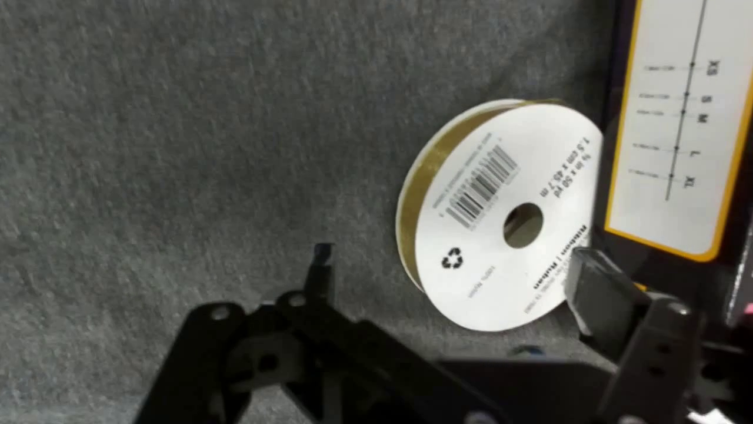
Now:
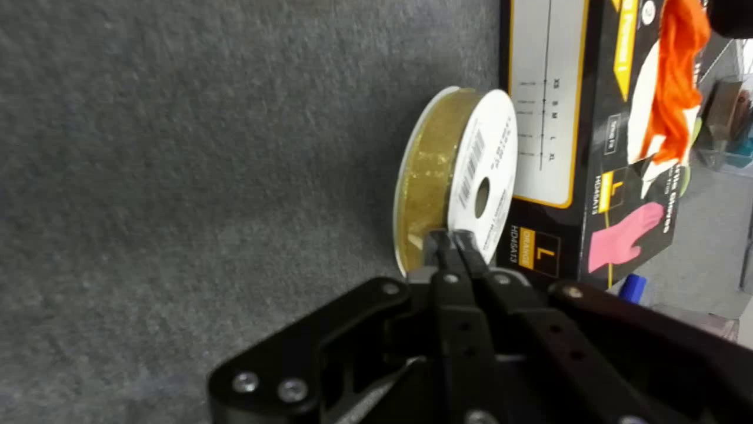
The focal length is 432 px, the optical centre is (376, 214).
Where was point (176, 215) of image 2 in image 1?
[151, 173]
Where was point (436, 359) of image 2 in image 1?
on the gripper
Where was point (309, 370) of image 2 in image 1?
on the gripper
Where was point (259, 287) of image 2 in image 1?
[239, 259]
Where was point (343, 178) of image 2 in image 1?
[346, 157]
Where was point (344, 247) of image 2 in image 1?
[344, 233]
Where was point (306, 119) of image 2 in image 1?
[301, 86]
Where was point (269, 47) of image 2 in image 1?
[258, 3]
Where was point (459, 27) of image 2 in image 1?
out of view
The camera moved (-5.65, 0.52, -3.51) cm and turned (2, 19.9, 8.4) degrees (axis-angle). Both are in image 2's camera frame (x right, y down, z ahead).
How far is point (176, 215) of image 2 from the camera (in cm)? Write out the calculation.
Match in image 1: (151, 173)
Lens distortion: small
Corrected for the turn = (151, 173) rotated by (-2, -19.9, -8.4) degrees = (-97, 235)
Parallax in x = -97 - 176 = -273 px
Pixels from centre = -97 - 376 = -473 px
Depth = (focal length * move right - pixels from centre * move ahead) / parallax = (432 * (-5.65) - (-473) * (-3.51)) / (-273) = (-2440.8 - 1660.23) / (-273) = -4101.03 / (-273) = 15.0 cm
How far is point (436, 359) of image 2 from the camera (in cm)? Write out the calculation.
Match in image 1: it moves with the camera, so can't triangulate
Depth by eye: about 8.8 cm
